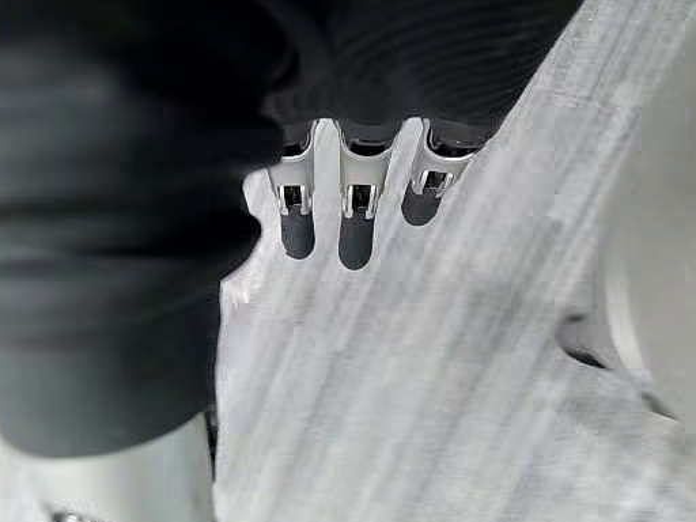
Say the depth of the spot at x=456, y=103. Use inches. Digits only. 3.4
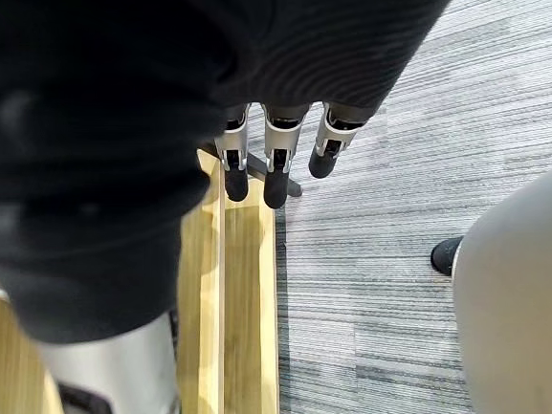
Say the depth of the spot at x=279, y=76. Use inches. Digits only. 2.6
